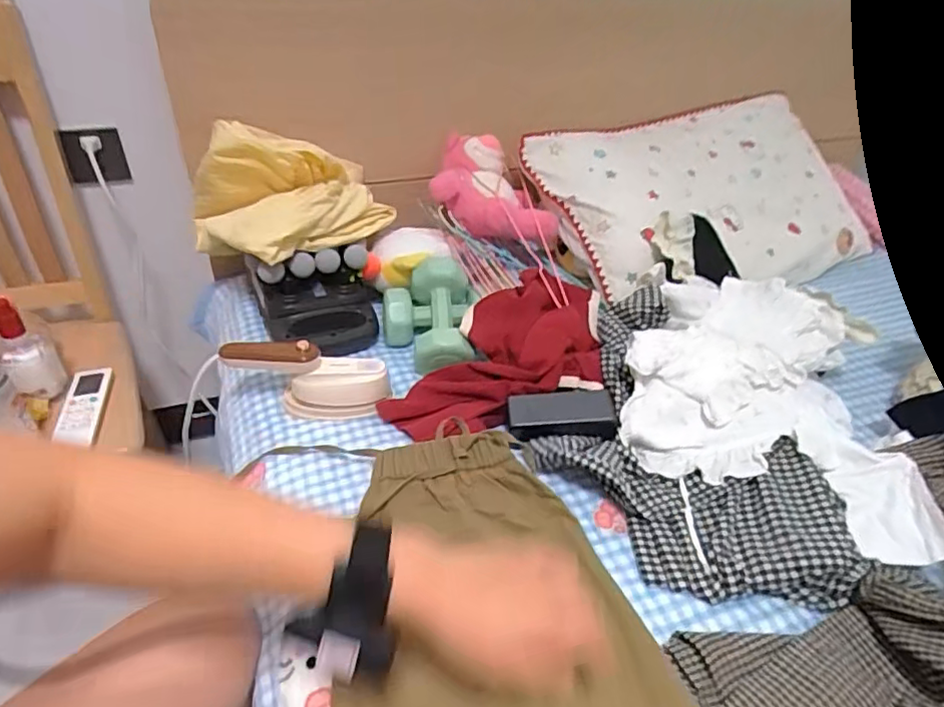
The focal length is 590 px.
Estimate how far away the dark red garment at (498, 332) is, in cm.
79.2
